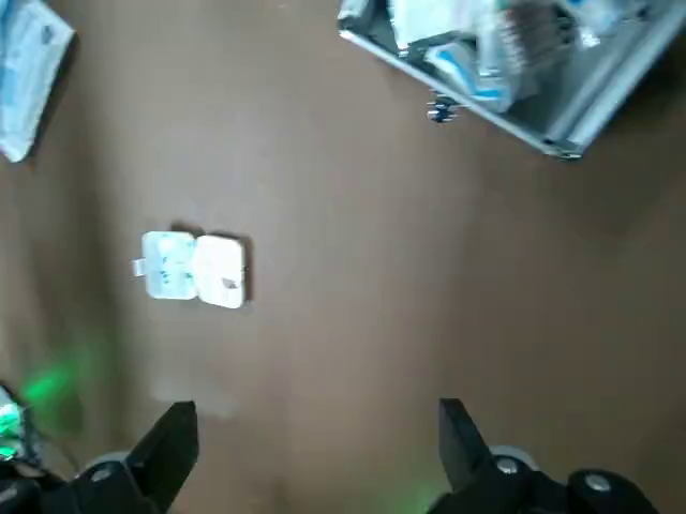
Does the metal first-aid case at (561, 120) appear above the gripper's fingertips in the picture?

Yes

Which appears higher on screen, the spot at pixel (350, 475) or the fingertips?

The fingertips

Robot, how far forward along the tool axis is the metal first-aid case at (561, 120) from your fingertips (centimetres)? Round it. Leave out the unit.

31

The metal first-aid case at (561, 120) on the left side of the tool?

No

